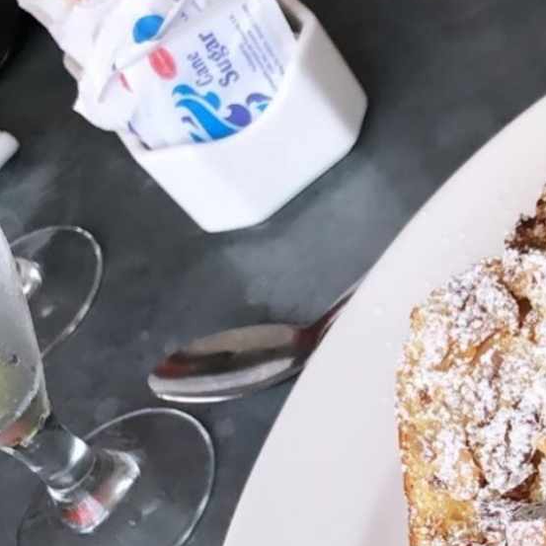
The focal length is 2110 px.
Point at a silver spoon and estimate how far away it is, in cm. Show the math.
Position in the image: (240, 358)
Edges: (154, 392), (358, 285)
Size in pixels = √((358 − 154)² + (392 − 285)²) = 230 px
Physical size ≈ 6.8 cm
Distance from the camera = focal length × physical size ÷ size in pixels = 2110 × 6.8 ÷ 230 = 62.4 cm
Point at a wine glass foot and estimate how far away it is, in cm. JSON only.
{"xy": [128, 520], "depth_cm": 61.7}
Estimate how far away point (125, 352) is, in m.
0.656
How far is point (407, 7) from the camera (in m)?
0.680
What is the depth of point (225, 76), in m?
0.610
